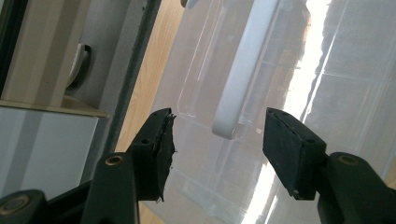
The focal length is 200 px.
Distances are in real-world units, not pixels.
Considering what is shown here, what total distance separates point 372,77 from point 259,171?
19.5cm

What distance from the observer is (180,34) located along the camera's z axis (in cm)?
43.8

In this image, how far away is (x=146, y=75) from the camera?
473 mm

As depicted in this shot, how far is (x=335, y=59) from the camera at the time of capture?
0.916 ft

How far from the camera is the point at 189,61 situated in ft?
1.362

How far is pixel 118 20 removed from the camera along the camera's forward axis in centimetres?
158.6

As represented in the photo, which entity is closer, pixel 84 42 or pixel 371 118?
pixel 371 118

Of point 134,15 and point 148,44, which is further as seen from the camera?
point 134,15

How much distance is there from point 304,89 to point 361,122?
0.081 metres

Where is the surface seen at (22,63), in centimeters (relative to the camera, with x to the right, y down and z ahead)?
(-91.5, -25.2, 104.3)

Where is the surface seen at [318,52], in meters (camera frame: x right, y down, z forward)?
(0.175, -0.085, 0.292)

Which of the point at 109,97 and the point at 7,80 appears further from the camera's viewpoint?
the point at 109,97

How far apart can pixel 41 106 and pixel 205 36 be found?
3.884 ft

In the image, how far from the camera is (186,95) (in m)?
0.406

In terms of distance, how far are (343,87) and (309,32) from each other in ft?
0.312

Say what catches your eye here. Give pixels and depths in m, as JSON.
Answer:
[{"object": "white handle", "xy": [240, 70], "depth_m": 0.111}]

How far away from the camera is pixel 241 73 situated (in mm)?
111

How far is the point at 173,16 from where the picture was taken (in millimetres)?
458
